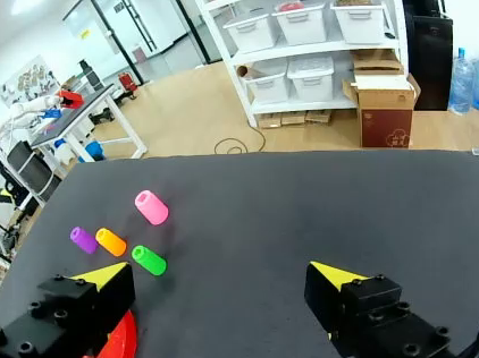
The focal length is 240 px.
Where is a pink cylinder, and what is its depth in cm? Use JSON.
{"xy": [156, 212], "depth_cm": 39.8}
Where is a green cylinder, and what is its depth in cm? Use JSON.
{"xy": [153, 263], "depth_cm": 32.4}
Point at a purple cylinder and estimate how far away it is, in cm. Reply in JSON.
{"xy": [80, 236], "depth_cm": 40.1}
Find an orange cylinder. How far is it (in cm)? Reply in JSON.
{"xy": [116, 246], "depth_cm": 38.3}
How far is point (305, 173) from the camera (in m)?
0.37
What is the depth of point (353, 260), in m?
0.25
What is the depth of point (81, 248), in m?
0.46
